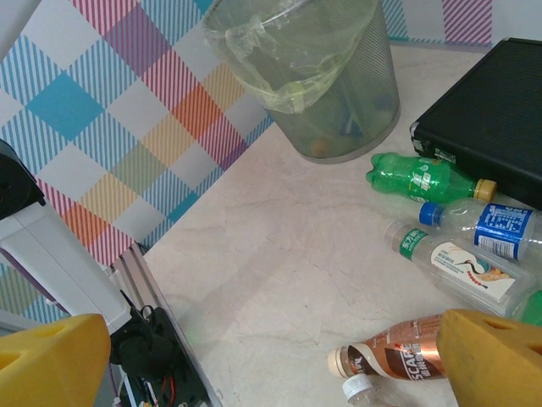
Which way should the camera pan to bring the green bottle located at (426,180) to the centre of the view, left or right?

right

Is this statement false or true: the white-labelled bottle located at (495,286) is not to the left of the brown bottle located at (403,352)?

true

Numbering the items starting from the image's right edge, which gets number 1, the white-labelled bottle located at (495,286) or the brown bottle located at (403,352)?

the white-labelled bottle

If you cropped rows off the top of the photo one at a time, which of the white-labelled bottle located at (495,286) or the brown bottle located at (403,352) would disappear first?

the white-labelled bottle

